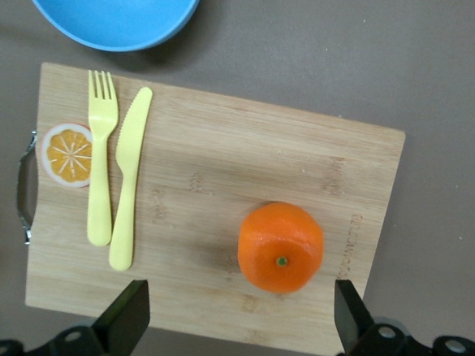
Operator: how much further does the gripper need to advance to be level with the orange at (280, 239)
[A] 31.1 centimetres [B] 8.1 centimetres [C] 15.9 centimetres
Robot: [B]
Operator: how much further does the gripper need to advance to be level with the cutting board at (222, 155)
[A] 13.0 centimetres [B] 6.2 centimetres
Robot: [A]
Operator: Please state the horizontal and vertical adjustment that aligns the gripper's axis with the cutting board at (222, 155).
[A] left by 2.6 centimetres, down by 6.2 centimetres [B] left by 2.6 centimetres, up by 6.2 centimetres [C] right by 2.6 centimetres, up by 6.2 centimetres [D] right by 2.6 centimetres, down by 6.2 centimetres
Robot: [B]
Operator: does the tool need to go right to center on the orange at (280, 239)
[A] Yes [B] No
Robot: [A]
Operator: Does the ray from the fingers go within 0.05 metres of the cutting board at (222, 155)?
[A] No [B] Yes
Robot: [A]
